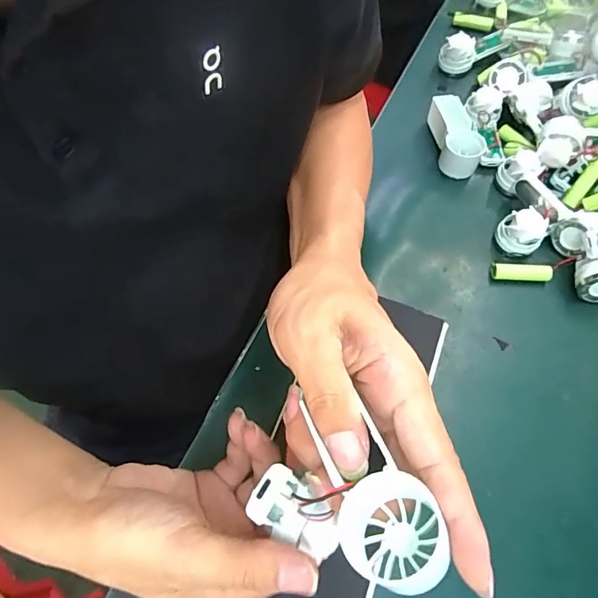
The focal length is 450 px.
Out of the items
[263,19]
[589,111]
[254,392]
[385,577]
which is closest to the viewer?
[385,577]

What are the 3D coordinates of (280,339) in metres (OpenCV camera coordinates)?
(-0.009, 0.019, 0.213)

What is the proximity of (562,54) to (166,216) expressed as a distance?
1.568ft

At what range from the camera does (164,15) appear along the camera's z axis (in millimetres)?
216

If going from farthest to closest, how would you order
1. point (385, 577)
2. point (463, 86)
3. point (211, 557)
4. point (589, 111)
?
point (463, 86) > point (589, 111) > point (211, 557) > point (385, 577)

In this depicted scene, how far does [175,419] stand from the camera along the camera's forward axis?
380mm

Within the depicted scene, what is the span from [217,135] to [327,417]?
0.187 metres

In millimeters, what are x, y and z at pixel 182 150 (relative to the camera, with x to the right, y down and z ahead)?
(-71, -91, 280)

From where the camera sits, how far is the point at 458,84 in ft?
1.837

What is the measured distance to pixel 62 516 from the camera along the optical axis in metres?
0.233

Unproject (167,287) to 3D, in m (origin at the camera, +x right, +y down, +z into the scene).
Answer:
(-0.106, -0.009, 0.368)

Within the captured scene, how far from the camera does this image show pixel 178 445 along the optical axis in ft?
1.242

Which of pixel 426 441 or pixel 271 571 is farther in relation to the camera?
pixel 271 571

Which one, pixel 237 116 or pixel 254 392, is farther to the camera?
pixel 254 392

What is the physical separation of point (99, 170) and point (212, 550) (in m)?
0.205

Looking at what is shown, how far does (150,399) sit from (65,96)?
23.8 cm

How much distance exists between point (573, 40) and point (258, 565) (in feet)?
1.938

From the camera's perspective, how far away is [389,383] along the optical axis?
0.202 m

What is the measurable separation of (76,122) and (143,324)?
18.5cm

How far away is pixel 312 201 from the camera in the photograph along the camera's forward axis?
0.311 m

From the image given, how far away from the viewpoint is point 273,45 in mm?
254

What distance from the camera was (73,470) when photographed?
0.862ft

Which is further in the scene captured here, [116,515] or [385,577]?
[116,515]
